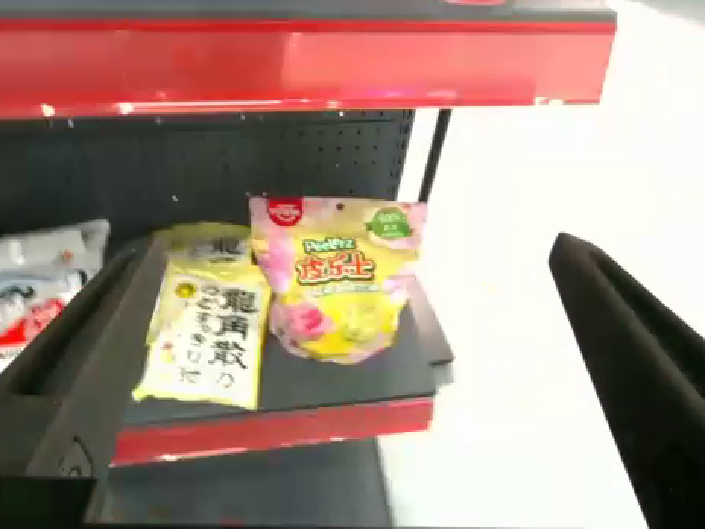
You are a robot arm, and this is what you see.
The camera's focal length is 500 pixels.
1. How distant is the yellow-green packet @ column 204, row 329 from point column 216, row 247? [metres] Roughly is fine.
0.14
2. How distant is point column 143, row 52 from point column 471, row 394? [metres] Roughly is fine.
1.09
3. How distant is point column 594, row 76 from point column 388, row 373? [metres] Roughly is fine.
0.41
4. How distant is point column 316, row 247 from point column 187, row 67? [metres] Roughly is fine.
0.29
